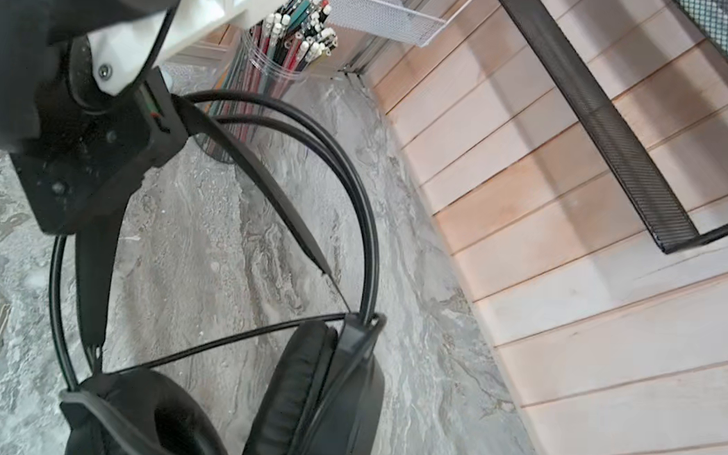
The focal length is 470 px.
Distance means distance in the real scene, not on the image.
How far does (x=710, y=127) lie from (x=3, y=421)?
0.713m

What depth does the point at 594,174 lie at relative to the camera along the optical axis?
2.155 feet

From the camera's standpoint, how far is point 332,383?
0.203 meters

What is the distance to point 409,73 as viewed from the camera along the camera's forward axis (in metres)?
0.813

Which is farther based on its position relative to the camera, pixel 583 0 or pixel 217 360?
pixel 583 0

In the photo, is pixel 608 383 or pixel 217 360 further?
pixel 608 383

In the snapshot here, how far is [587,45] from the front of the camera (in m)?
0.652

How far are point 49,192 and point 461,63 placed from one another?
0.683 m

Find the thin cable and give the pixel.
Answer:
(231, 340)

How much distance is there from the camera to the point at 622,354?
2.126 feet

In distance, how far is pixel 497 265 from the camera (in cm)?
73.7

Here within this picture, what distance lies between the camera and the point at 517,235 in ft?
2.356

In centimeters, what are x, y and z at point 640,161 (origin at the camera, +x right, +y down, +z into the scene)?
(26.1, -6.2, 54.8)

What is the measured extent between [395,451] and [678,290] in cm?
35.1

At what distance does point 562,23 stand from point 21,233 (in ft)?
2.200

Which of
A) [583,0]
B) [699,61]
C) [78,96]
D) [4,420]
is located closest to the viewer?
[78,96]

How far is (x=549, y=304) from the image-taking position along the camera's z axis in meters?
0.695

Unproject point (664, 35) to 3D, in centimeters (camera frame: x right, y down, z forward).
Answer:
(31.2, -19.8, 60.7)
